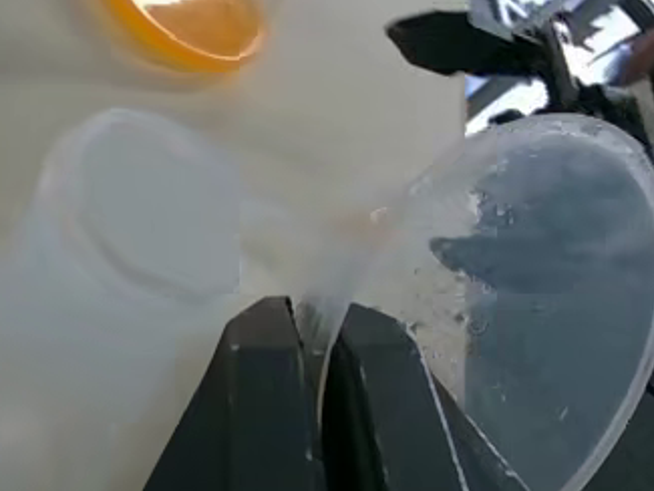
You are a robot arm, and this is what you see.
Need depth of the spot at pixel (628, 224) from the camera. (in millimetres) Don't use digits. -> One hundred thirty-five millimetres.
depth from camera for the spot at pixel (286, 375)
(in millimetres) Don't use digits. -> Seventy-three millimetres.
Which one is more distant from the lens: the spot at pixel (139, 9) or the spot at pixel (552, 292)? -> The spot at pixel (139, 9).
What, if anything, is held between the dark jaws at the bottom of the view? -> The edge of a clear plastic container
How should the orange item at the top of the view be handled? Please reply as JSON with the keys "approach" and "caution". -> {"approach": "Grip it gently by the rim", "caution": "Move slowly and keep it level in case it holds any contents"}
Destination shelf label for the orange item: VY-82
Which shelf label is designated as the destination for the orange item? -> VY-82
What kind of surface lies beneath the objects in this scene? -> A plain, pale surface
